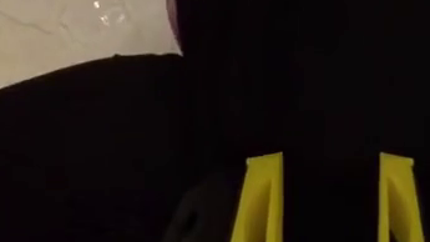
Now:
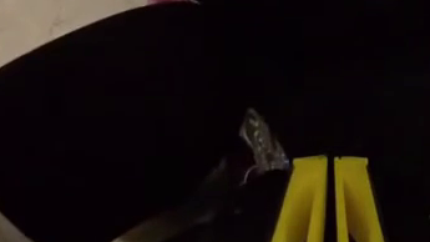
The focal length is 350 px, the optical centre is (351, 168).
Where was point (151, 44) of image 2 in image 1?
[118, 128]
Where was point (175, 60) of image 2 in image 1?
[145, 153]
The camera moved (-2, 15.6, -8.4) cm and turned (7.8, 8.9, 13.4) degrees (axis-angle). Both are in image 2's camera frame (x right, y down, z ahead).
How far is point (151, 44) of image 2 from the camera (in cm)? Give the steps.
In image 1: (118, 128)
Lens distortion: too large to triangulate
Depth by eye ≈ 27.9 cm
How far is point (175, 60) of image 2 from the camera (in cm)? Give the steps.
In image 1: (145, 153)
Lens distortion: too large to triangulate
Depth by eye ≈ 28.8 cm
